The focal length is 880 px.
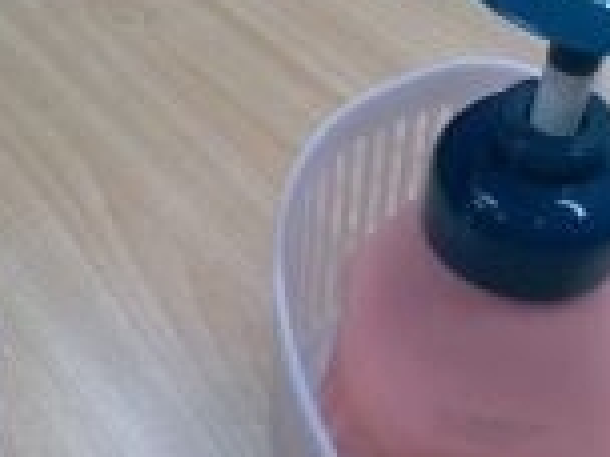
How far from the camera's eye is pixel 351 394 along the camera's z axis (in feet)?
0.591

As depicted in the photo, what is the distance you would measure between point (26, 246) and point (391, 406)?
7.15 inches

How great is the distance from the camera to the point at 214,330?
286mm

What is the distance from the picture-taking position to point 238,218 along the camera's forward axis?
0.319 meters

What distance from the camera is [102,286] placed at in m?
0.297

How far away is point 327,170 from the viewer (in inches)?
8.51

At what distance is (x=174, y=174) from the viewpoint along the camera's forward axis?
0.333m

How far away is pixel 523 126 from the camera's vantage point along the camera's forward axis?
0.145m

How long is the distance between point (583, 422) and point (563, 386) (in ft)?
0.036

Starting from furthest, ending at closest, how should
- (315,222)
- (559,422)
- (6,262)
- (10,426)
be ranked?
(6,262)
(10,426)
(315,222)
(559,422)

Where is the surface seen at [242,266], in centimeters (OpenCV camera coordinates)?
(-2.2, 1.4, 30.4)

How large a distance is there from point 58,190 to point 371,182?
0.143 m

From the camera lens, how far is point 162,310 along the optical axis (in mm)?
291

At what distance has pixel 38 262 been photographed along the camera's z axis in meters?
0.304

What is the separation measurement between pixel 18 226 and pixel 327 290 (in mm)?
139

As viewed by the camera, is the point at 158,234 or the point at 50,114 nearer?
the point at 158,234

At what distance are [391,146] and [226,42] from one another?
0.173 metres

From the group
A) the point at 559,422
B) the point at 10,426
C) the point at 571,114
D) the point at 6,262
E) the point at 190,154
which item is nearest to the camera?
the point at 571,114

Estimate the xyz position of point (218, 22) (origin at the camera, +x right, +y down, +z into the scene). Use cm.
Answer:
(-3.9, -9.1, 39.5)

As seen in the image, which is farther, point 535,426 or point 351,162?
point 351,162

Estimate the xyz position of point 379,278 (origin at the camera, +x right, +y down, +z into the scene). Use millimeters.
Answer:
(15, 10, 177)

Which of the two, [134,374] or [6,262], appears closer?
[134,374]

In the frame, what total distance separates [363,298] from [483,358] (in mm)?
31
